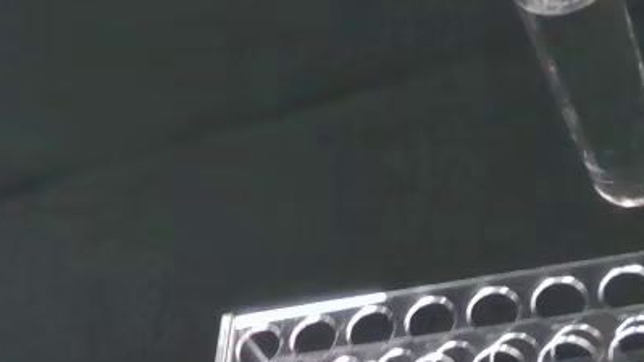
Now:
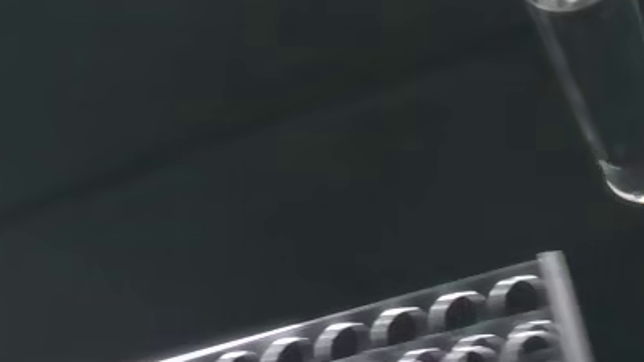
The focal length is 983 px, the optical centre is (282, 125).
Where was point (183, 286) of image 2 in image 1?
[387, 220]
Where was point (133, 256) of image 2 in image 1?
[329, 184]
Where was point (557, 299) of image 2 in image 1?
out of view
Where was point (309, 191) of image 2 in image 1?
[533, 129]
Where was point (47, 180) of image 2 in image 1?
[232, 100]
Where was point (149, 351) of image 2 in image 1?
[351, 284]
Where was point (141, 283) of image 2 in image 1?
[339, 213]
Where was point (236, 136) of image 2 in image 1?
[444, 67]
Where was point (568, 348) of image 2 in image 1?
out of view
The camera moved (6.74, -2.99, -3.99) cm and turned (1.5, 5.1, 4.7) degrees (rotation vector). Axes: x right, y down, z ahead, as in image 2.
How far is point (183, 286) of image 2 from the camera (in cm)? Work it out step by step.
In image 1: (387, 220)
Lens distortion: small
Without the rotation = (387, 220) rotated by (-1.5, -5.1, -4.7) degrees = (308, 240)
Disparity in x = 308 - 183 = 125 px
Pixels from centre = 308 - 282 = 26 px
Depth = (focal length * move right - pixels from centre * move ahead) / disparity = (983 * 6.74 - 26 * (-3.99)) / 125 = (6625.42 - (-103.74)) / 125 = 6729.16 / 125 = 53.8 cm
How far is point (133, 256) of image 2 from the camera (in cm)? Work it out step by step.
In image 1: (329, 184)
Lens distortion: small
Without the rotation = (329, 184) rotated by (-1.5, -5.1, -4.7) degrees = (247, 209)
Disparity in x = 247 - 133 = 114 px
Pixels from centre = 247 - 282 = -35 px
Depth = (focal length * move right - pixels from centre * move ahead) / disparity = (983 * 6.74 - (-35) * (-3.99)) / 114 = (6625.42 - 139.65) / 114 = 6485.77 / 114 = 56.9 cm
